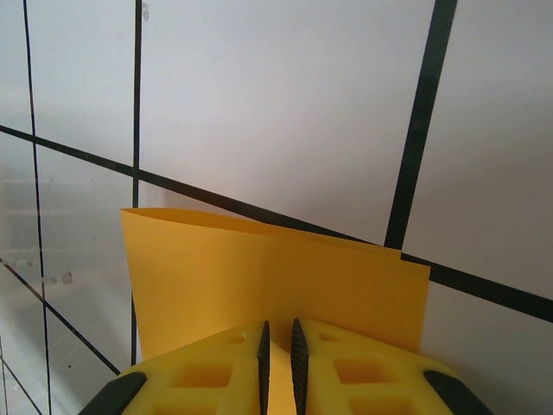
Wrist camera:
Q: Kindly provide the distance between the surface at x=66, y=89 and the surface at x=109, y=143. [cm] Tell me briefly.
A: Around 4.3 centimeters, point to point.
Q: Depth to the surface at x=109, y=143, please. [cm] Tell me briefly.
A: It's 13.9 centimeters away.
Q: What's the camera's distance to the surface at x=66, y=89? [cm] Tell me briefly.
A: About 15.5 centimeters from the camera.
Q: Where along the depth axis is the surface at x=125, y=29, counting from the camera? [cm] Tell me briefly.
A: It's 12.2 centimeters away.
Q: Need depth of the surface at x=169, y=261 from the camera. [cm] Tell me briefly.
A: Somewhere near 11.3 centimeters.
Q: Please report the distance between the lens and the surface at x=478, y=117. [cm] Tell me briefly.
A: The camera is 6.2 centimeters from the surface at x=478, y=117.
